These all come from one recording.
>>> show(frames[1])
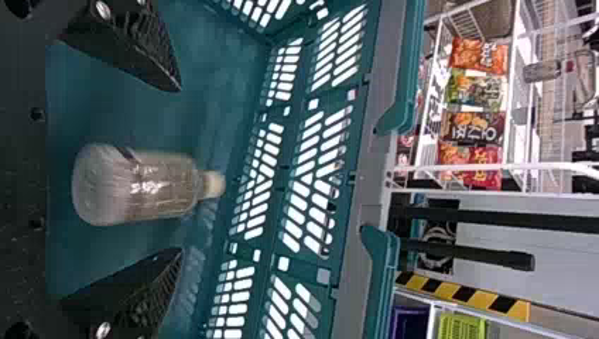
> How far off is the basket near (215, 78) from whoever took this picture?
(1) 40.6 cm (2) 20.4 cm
1
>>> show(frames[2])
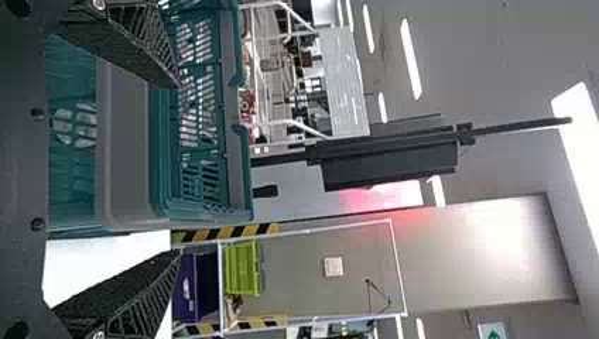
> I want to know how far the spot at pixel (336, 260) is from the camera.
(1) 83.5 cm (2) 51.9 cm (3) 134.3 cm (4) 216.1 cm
4
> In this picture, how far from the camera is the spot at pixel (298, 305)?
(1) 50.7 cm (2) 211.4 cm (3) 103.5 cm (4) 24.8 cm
2
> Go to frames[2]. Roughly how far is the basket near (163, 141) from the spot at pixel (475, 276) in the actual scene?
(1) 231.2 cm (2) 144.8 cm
1
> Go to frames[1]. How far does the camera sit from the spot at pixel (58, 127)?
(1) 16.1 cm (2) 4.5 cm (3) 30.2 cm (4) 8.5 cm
3
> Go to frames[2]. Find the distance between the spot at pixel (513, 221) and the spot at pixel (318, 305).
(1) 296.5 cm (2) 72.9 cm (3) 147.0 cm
3
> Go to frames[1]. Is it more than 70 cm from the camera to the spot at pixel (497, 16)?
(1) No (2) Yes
2
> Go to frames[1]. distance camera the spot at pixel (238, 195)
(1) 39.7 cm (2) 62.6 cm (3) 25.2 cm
1
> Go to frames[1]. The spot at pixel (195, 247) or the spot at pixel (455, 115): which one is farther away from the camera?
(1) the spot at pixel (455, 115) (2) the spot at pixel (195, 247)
1
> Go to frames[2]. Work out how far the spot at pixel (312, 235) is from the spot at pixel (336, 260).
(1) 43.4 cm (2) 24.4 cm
2
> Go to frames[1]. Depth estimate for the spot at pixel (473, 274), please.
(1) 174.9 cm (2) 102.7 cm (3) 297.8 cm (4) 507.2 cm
1
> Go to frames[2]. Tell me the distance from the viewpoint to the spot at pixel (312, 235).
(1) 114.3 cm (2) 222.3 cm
2
